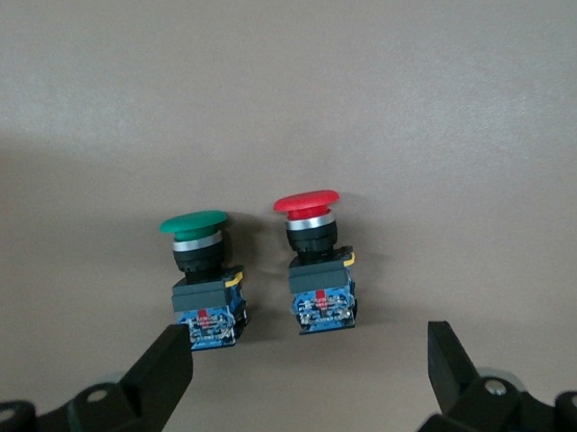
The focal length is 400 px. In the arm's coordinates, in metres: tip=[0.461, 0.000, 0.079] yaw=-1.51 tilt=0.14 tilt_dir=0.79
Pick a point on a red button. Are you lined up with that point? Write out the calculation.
Red button: pixel (306, 205)
Going straight down, the gripper lands at: (325, 289)
Gap right in the picture ≈ -0.010 m
Gap up in the picture ≈ 0.047 m
Picture right, in the arm's axes = (cos(yaw), sin(yaw)) = (cos(-1.51), sin(-1.51)) = (0.061, -0.998)
Picture up, in the arm's axes = (-sin(yaw), cos(yaw)) = (0.998, 0.061)
Move = gap right × picture right + gap up × picture up = -0.010 × (0.061, -0.998) + 0.047 × (0.998, 0.061) = (0.046, 0.013) m
Goal = tip + move = (0.461, 0.000) + (0.046, 0.013) = (0.507, 0.013) m
Distance to move = √(0.046² + 0.013²) = 0.048 m
Lined up (within 0.02 m)? 0.048 ≥ 0.02, so no
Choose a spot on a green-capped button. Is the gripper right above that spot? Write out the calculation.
Green-capped button: pixel (200, 224)
Going straight down, the gripper lands at: (325, 289)
Gap right in the picture ≈ -0.072 m
Gap up in the picture ≈ 0.036 m
Picture right, in the arm's axes = (cos(yaw), sin(yaw)) = (cos(-1.51), sin(-1.51)) = (0.061, -0.998)
Picture up, in the arm's axes = (-sin(yaw), cos(yaw)) = (0.998, 0.061)
Move = gap right × picture right + gap up × picture up = -0.072 × (0.061, -0.998) + 0.036 × (0.998, 0.061) = (0.032, 0.074) m
Goal = tip + move = (0.461, 0.000) + (0.032, 0.074) = (0.493, 0.074) m
Distance to move = √(0.032² + 0.074²) = 0.081 m
Lined up (within 0.02 m)? 0.081 ≥ 0.02, so no
